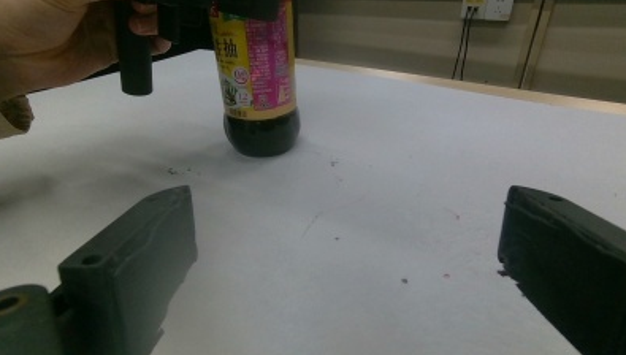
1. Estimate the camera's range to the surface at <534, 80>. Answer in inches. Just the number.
51.6
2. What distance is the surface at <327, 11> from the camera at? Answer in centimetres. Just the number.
161.6
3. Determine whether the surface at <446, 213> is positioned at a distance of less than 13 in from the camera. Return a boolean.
true
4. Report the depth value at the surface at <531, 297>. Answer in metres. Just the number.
0.081
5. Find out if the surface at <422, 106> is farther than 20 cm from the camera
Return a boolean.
true
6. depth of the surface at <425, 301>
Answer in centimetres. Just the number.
16.3
